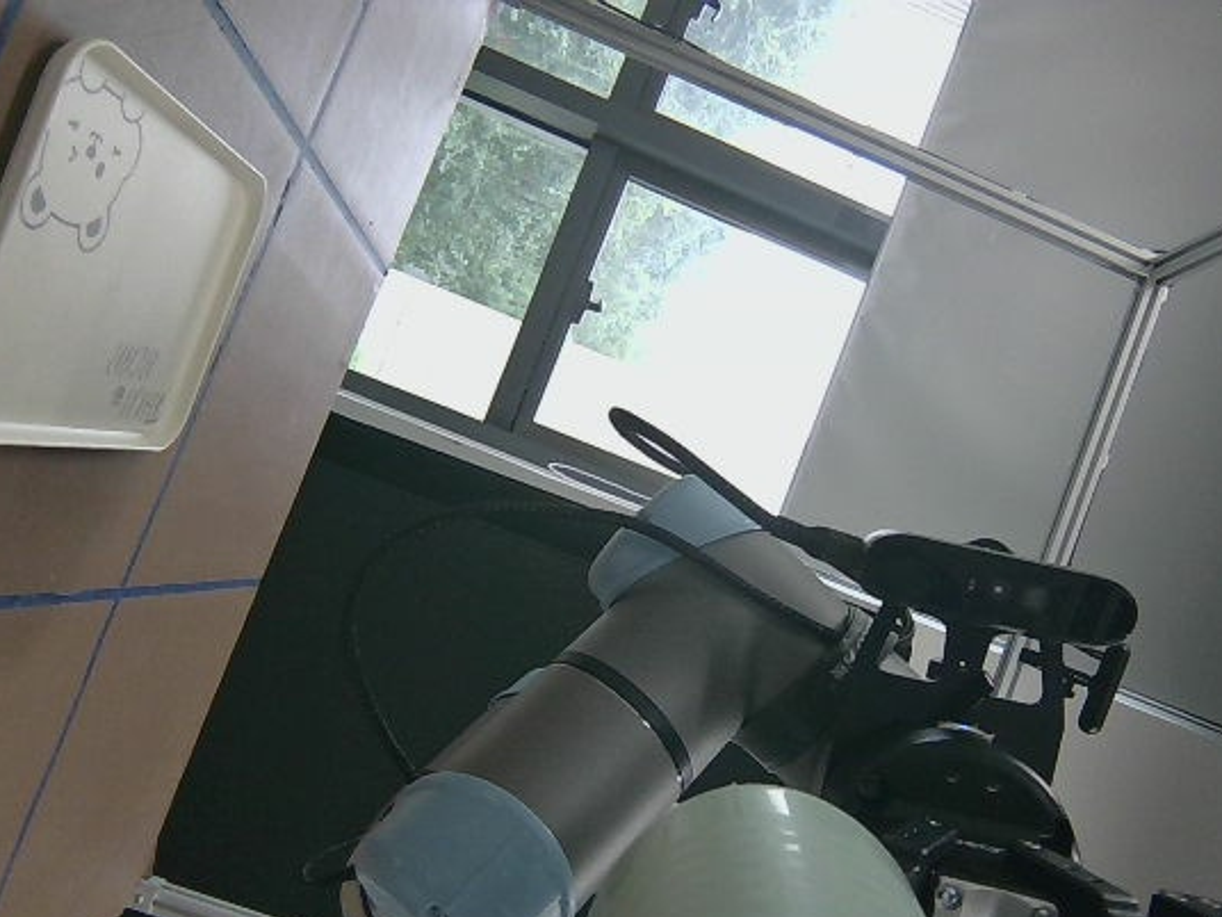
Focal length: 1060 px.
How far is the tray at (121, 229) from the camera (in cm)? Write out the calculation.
Actual size: about 22.3 cm
Edge pixels: (41, 443), (173, 98)
Size in pixels = sqrt((173 - 41)^2 + (443 - 98)^2) = 369 px
Depth = focal length * actual size / size in pixels = 1060 * 22.3 / 369 = 64.1 cm
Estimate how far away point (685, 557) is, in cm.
47.2
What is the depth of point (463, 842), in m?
0.380
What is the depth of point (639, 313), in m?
2.743
